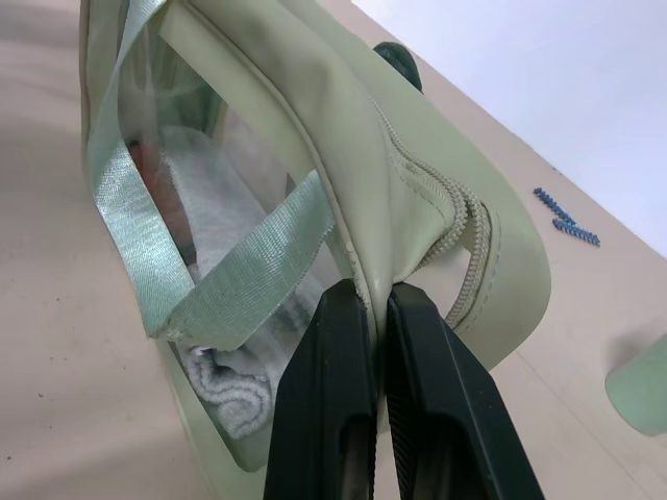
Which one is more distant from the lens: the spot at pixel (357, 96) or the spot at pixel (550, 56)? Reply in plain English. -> The spot at pixel (550, 56) is further.
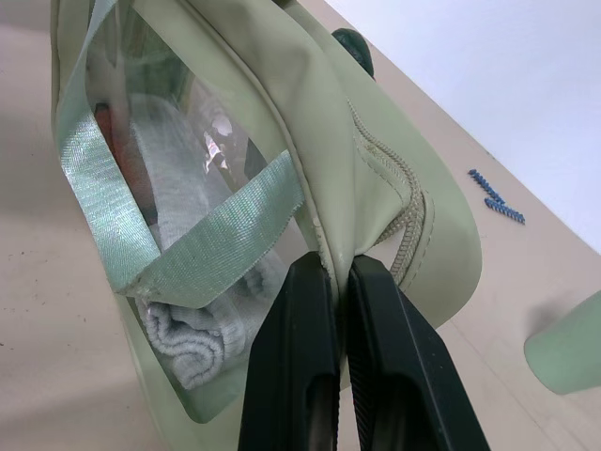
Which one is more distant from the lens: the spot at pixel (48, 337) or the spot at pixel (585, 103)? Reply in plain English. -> The spot at pixel (585, 103) is further.
